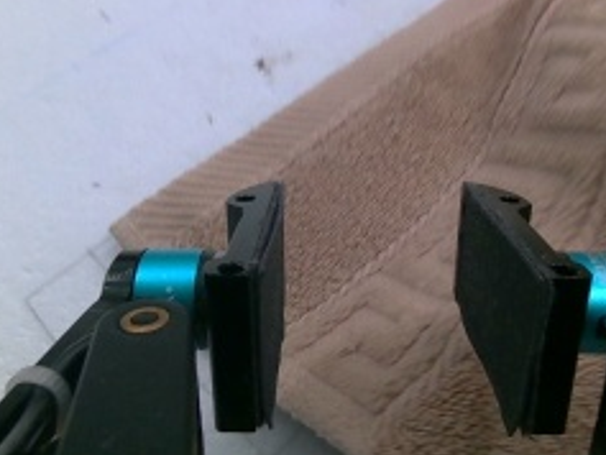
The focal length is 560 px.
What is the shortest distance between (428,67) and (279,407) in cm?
11.3

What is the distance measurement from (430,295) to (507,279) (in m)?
0.059

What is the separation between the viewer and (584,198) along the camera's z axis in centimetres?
15.5

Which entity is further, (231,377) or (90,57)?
(90,57)

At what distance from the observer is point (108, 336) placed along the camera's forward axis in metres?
0.069

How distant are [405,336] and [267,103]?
0.279ft

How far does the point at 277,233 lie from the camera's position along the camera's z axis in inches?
3.60

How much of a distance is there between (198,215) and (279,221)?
6.4cm

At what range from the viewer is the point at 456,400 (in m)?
0.118

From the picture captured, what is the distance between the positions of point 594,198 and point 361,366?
83 mm

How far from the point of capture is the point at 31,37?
181 millimetres

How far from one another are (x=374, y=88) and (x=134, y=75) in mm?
77

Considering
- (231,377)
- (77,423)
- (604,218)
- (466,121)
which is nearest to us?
(77,423)

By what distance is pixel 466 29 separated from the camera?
0.181 meters

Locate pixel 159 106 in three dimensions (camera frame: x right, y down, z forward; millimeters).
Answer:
(-44, -38, 172)

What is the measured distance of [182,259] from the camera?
84 mm

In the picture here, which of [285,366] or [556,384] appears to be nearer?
[556,384]

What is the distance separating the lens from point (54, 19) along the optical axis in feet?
0.607

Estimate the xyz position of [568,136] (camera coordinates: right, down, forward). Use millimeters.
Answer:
(80, -27, 163)

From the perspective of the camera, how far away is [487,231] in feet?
0.307

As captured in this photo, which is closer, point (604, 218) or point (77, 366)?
point (77, 366)

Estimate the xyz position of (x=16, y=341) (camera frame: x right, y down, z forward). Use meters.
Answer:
(-0.071, 0.028, 0.141)

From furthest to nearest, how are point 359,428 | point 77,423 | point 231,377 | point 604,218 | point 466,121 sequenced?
point 466,121 > point 604,218 > point 359,428 > point 231,377 > point 77,423
